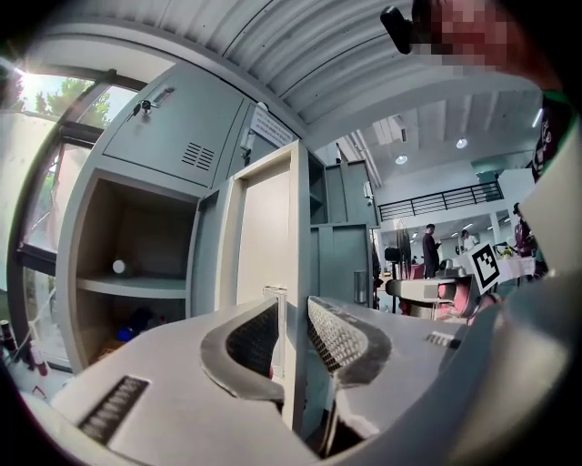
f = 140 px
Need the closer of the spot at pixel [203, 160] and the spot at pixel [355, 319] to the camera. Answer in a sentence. The spot at pixel [203, 160] and the spot at pixel [355, 319] differ in depth, and the closer of them is the spot at pixel [355, 319].
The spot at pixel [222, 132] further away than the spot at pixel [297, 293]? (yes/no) Yes.
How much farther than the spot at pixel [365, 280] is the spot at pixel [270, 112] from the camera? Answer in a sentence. In this image, the spot at pixel [270, 112] is behind the spot at pixel [365, 280] by roughly 805 mm.
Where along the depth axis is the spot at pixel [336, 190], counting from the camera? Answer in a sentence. As far as I can tell, the spot at pixel [336, 190] is 736 mm from the camera.
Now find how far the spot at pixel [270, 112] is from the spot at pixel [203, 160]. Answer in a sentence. Between the spot at pixel [203, 160] and the spot at pixel [270, 112], the distance is 1405 mm.
